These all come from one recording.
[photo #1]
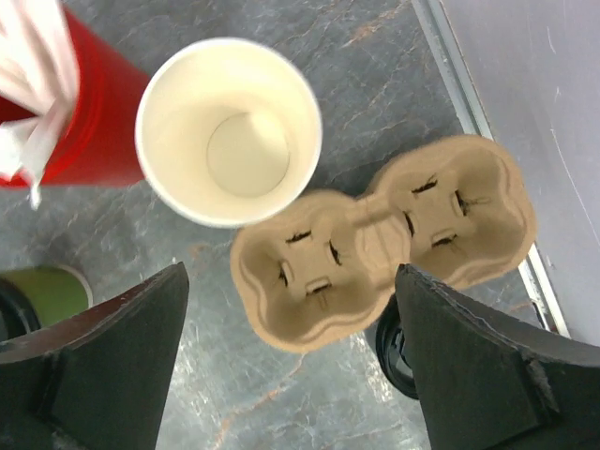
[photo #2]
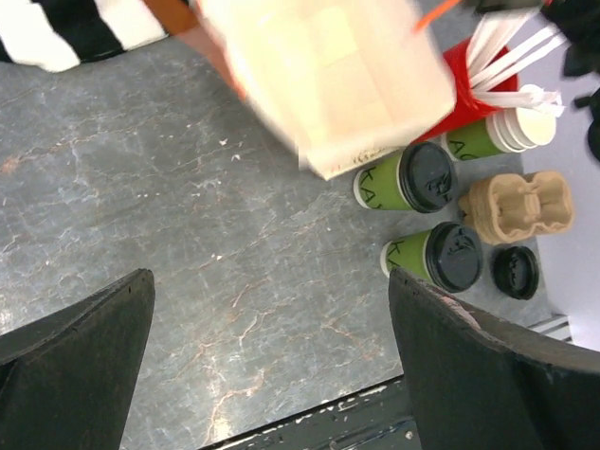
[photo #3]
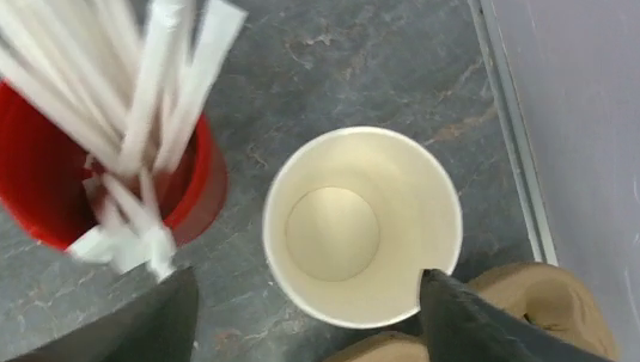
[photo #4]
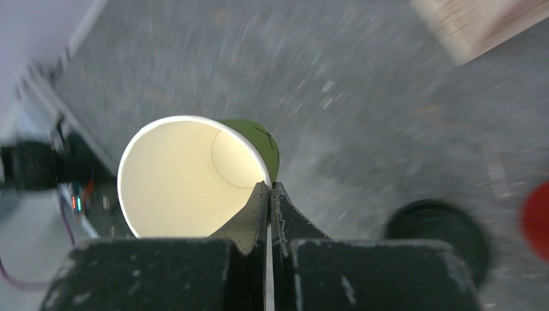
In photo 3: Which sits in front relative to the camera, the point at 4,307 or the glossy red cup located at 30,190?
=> The glossy red cup located at 30,190.
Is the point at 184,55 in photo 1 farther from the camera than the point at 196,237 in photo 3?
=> Nope.
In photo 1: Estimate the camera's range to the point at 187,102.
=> 21.8 cm.
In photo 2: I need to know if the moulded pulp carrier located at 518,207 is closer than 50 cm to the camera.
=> Nope.
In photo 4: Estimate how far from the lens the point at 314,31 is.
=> 41.7 cm.
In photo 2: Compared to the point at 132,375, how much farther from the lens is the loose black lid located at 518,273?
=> 60.9 cm.
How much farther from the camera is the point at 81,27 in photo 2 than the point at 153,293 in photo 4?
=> 39.9 cm.
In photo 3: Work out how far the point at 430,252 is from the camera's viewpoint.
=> 25.1 cm.
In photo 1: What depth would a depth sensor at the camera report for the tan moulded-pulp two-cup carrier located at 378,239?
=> 28.5 cm.
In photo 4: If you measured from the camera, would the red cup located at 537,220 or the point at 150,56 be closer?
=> The red cup located at 537,220.
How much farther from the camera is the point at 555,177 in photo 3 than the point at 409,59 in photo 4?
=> 8.2 cm.
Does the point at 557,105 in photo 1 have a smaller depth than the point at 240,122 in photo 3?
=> Yep.
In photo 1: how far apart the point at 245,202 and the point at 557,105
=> 24.5 cm.
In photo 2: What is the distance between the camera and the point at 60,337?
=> 8.3 cm.
